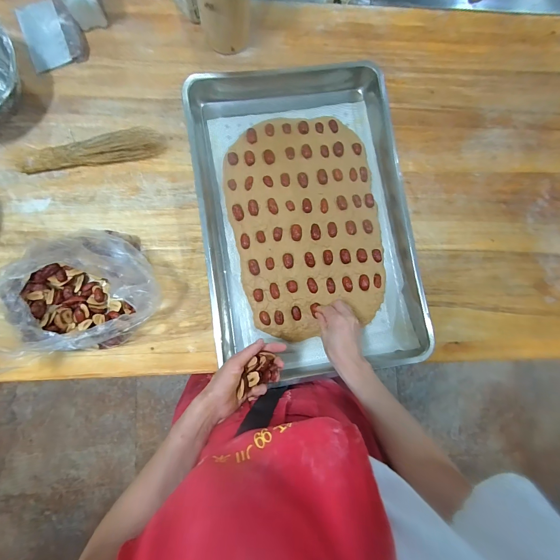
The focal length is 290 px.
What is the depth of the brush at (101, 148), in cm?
54.1
